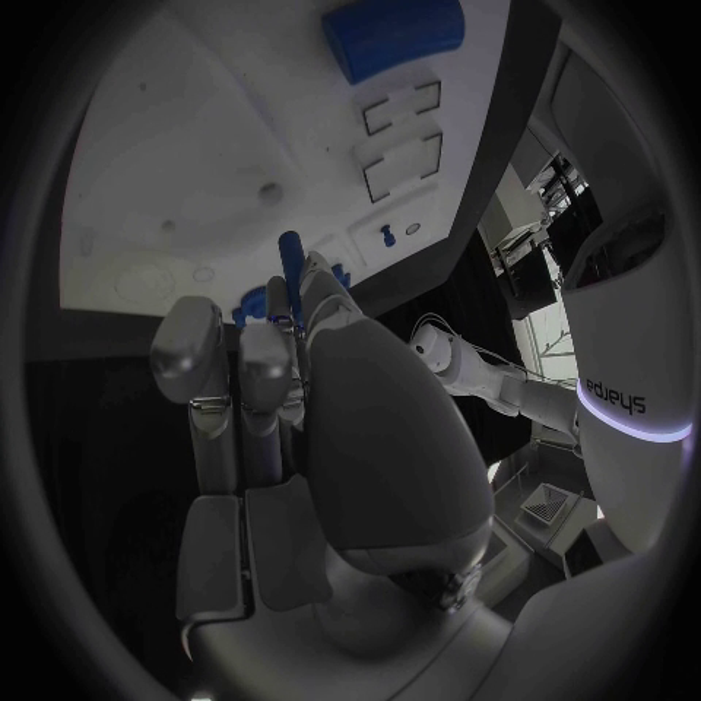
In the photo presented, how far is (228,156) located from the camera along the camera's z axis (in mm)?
77

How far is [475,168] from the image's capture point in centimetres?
16.8

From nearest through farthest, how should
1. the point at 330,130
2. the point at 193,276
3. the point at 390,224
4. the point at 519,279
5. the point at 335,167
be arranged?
the point at 330,130, the point at 335,167, the point at 193,276, the point at 390,224, the point at 519,279

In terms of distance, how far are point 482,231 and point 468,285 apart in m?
0.413

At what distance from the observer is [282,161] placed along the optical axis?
3.80 inches

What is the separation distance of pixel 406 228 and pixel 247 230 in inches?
7.77

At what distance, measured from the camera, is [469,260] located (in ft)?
4.156

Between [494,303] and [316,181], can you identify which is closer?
[316,181]

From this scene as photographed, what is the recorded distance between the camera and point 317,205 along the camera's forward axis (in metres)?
0.157

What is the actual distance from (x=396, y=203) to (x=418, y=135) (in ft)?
0.286

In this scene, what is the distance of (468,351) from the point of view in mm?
392

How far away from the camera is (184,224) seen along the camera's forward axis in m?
0.095

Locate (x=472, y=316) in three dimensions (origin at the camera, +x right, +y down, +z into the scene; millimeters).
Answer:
(941, -197, 1270)

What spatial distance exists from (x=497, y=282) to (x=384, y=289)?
4.394 ft

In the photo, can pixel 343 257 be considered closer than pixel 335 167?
No

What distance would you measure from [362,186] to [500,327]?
157.1 centimetres

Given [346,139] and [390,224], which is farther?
[390,224]

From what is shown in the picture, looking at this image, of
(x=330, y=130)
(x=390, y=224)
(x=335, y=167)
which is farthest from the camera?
(x=390, y=224)

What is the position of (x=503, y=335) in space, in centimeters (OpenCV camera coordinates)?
(120.0, -8.8, 121.2)

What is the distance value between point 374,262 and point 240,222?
22.4 cm

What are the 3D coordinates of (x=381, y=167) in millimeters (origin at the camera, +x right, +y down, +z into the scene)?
(27, -108, 120)

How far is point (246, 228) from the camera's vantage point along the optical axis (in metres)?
0.132

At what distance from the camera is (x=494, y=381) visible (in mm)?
419
